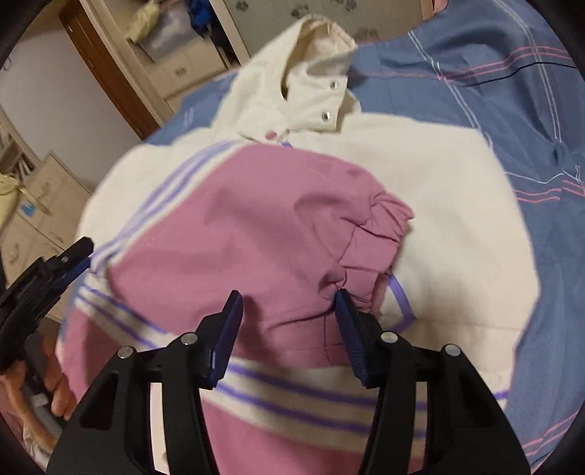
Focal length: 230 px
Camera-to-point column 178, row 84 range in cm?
85.5

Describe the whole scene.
A dusty pink cloth lies bunched up on cream fabric with purplish stripes, with blue fabric spread around it. Black gripper fingers reach in from the bottom of the view. A black object shows at the left edge, and the upper left background is blurry.

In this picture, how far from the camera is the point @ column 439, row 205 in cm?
14.0

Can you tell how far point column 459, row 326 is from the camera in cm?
10.4

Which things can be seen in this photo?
There is a bunched pink cloth, cream fabric with purplish stripes, blue fabric, black gripper fingers, and a black object at the left edge.

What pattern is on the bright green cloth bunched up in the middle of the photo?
The bunched cloth in the middle isn't bright green; it is a plain dusty pink.

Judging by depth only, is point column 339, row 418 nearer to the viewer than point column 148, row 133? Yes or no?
yes

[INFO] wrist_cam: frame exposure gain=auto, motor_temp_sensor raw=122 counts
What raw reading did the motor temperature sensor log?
122 counts

